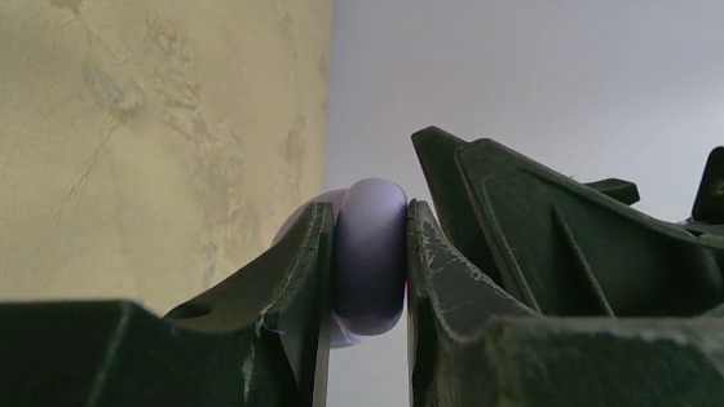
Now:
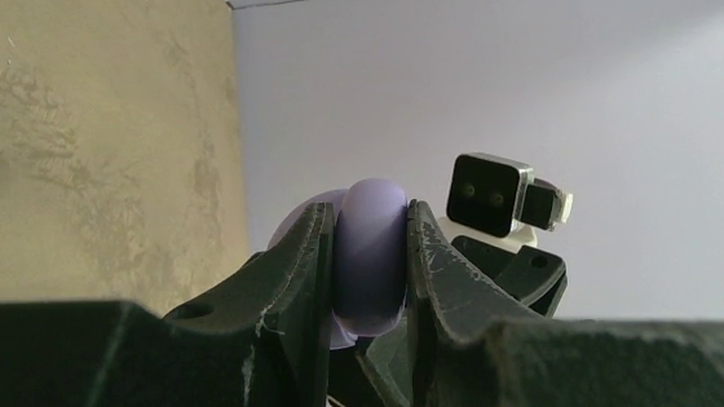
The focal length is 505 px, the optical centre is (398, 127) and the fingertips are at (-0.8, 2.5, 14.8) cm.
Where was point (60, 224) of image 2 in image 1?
[179, 171]
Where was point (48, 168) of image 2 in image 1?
[176, 117]
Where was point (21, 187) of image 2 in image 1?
[154, 131]
